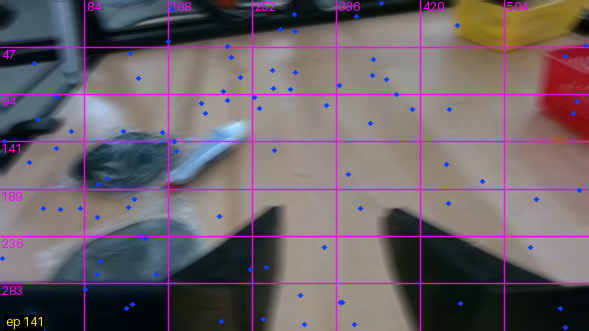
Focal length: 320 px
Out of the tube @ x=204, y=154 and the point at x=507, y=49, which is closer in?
the tube @ x=204, y=154

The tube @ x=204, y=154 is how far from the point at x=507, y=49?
about 40.5 centimeters

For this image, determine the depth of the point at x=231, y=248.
about 7.3 centimeters

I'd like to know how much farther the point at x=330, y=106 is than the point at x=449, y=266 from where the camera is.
about 28.3 centimeters

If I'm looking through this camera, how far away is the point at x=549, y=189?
about 23.4 centimeters

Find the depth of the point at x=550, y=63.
about 27.8 centimeters

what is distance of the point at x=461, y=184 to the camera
about 24.5 centimeters

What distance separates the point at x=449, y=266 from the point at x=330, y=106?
about 29.6 centimeters

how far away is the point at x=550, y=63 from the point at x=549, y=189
about 12.4 centimeters

